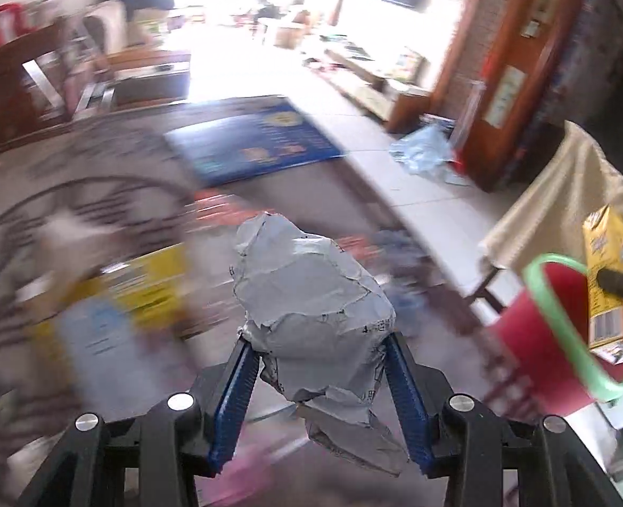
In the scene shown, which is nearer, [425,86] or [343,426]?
[343,426]

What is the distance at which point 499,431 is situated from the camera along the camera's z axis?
6.1 centimetres

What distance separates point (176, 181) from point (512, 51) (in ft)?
7.69

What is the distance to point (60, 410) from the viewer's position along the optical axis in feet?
0.63

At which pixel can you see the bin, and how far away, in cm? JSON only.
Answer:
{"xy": [551, 333], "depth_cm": 29.1}

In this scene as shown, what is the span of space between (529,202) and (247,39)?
4.68m

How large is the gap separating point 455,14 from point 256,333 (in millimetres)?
2866

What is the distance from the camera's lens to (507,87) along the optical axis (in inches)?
69.16

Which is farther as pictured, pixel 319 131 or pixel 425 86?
pixel 425 86

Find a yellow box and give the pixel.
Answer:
(152, 280)

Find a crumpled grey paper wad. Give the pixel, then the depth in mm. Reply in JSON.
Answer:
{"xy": [311, 296], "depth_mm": 101}

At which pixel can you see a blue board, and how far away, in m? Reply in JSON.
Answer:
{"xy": [253, 146], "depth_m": 0.491}

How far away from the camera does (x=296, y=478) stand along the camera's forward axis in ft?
0.68

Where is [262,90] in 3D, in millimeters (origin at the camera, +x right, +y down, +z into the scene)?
(-438, -1419, 2597)

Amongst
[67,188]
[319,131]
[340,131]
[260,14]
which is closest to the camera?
[67,188]

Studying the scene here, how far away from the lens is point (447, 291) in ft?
1.22

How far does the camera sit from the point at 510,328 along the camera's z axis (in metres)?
0.38

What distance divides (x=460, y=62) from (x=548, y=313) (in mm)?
2416

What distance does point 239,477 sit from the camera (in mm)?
165

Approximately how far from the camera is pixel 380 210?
0.45m

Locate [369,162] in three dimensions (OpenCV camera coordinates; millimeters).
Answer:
(374, -591, 2061)
